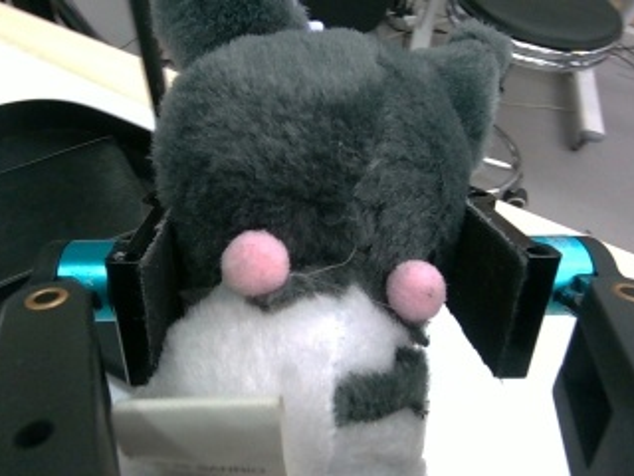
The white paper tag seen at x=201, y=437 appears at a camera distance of 6 centimetres.
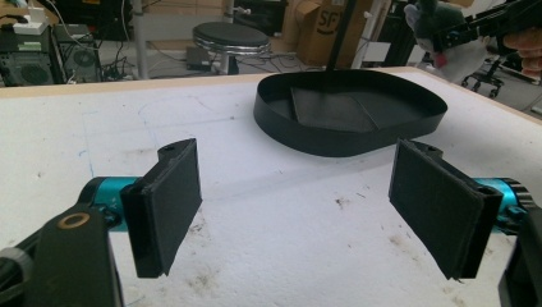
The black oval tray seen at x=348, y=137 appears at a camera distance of 28 centimetres.
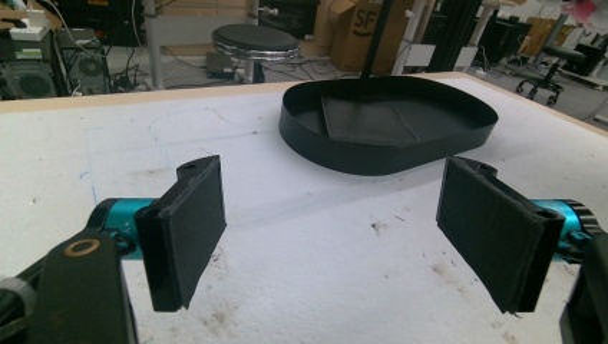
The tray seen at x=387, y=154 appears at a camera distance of 28 centimetres.
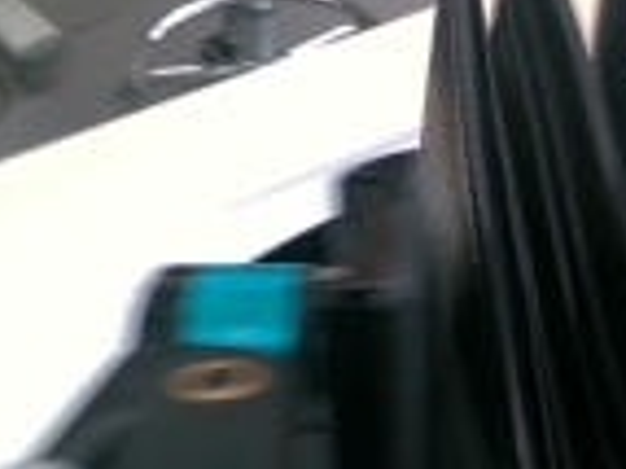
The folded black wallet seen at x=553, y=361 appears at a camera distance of 11 centimetres.
